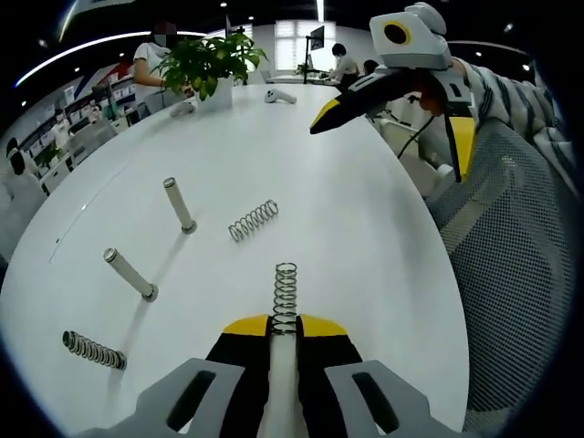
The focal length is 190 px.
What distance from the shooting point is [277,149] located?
301 mm

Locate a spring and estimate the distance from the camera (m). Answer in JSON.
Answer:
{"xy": [285, 287], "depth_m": 0.135}

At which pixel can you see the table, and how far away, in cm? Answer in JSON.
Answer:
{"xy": [383, 237], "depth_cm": 16.9}

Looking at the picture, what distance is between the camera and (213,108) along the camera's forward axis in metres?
0.576

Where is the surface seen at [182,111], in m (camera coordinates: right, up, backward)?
(-0.442, 0.489, -0.627)

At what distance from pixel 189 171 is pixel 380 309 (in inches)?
11.77

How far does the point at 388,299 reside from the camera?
0.126 meters

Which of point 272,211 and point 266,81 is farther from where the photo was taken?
point 266,81

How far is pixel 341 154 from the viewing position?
290 mm

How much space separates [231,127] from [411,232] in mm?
428

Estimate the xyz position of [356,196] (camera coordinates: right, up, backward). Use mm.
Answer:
(81, 35, -212)

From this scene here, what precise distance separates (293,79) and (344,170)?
10.964ft

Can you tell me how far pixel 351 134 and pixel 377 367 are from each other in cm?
42.0

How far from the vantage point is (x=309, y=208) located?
198mm

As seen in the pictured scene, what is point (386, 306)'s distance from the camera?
122 mm

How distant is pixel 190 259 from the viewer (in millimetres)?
153

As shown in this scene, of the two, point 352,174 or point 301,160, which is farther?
point 301,160

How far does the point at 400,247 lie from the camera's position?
6.31 inches

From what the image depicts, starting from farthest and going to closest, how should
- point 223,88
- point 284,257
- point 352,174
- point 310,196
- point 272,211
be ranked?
point 223,88 > point 352,174 > point 310,196 > point 272,211 > point 284,257
